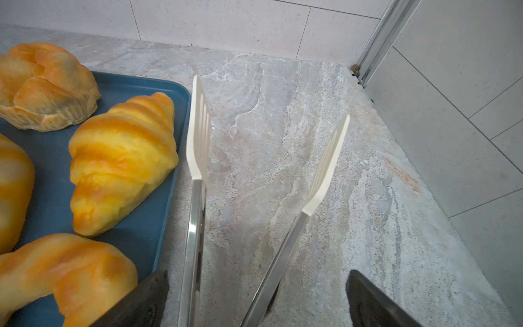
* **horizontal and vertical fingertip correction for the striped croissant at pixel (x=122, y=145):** left: 9.6 cm; up: 4.5 cm
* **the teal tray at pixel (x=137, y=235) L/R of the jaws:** left
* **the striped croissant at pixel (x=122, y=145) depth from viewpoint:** 13.8 cm
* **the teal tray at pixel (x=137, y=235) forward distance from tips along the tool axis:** 5.2 cm
